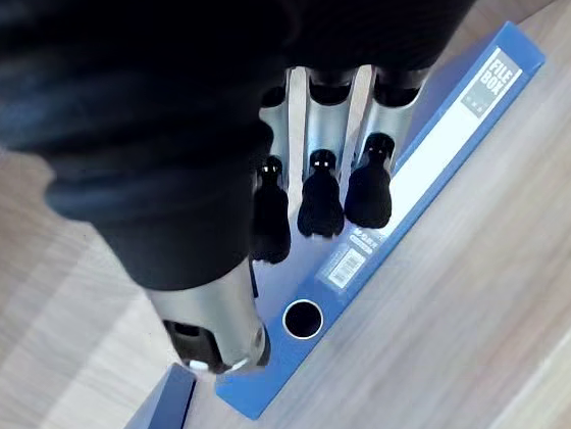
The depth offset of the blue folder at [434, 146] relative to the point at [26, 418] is -16.9 centimeters.
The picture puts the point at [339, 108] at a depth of 12.9 centimeters.
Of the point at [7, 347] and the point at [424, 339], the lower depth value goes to the point at [424, 339].
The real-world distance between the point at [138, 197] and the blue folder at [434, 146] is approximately 21.0 centimeters.
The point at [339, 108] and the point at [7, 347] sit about 51.9 centimeters from each other.
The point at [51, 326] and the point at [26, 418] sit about 13.6 centimeters from each other.
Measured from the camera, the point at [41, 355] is 38.6 centimeters away.
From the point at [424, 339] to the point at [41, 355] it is 47.9 centimeters.
